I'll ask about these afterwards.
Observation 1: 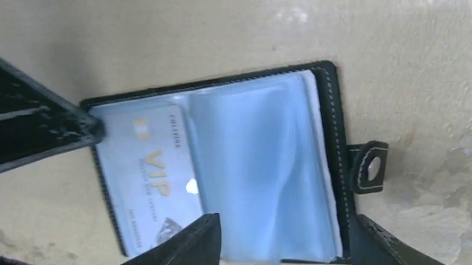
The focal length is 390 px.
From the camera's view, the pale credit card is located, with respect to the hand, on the left.
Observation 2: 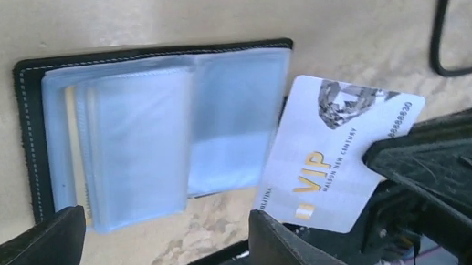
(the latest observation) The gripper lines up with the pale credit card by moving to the right.
